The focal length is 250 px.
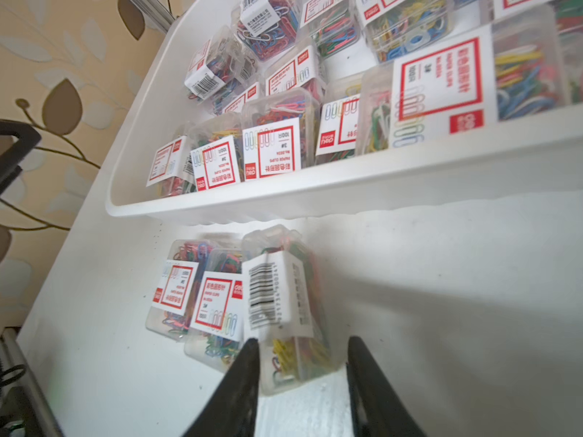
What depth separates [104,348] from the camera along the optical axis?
272 mm

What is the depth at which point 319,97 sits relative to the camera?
171 millimetres

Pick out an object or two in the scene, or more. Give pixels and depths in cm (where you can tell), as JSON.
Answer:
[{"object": "storage box", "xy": [287, 197]}, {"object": "counter", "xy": [476, 303], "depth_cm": 10.5}]

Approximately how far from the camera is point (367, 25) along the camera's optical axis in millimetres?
163

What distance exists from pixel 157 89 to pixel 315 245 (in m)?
0.239

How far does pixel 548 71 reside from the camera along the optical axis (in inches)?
3.00

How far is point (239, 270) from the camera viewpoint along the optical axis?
0.539 ft

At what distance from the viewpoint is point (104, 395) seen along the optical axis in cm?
24.2

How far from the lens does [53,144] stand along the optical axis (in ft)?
1.788

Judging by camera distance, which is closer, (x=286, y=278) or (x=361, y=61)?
(x=286, y=278)

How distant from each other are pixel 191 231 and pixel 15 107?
0.548m

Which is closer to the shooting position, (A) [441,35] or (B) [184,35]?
(A) [441,35]

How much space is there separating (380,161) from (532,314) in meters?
0.088

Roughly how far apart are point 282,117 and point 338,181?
0.305 ft

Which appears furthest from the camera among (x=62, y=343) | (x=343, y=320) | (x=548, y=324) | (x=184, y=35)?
(x=62, y=343)

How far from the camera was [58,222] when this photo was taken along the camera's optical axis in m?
0.557

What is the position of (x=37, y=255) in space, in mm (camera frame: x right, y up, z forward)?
(-524, -72, 532)

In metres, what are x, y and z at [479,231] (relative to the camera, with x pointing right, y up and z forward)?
(0.089, -0.006, 0.113)
